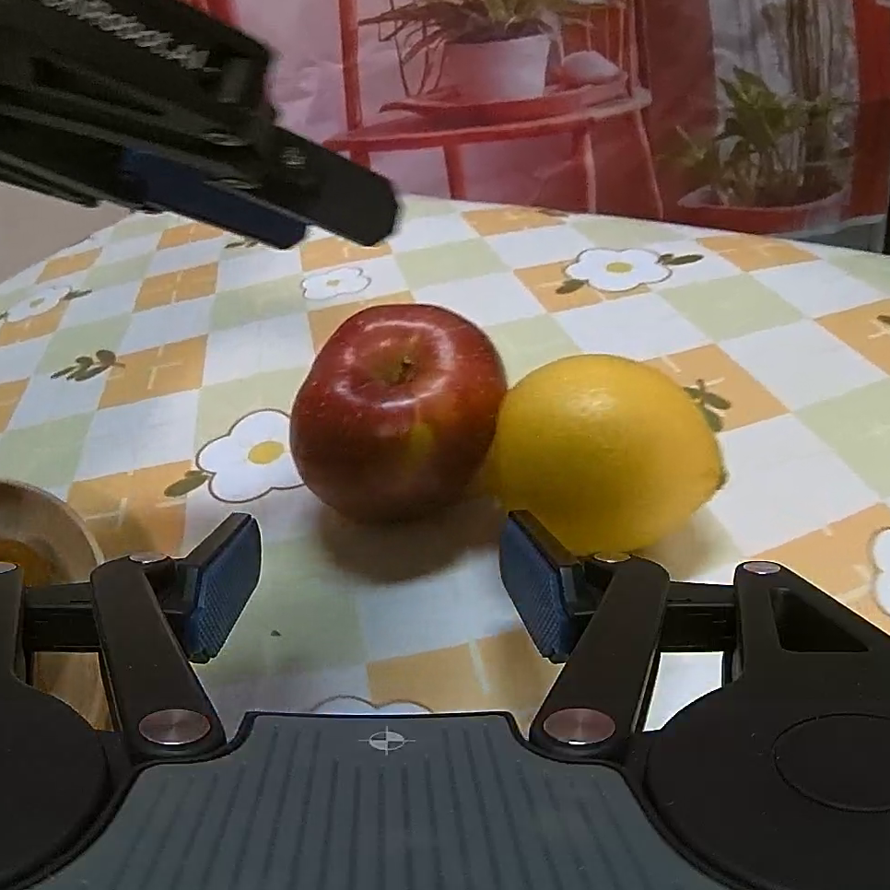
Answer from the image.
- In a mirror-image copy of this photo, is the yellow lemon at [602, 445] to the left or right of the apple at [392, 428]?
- left
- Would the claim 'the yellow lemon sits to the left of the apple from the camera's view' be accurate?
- no
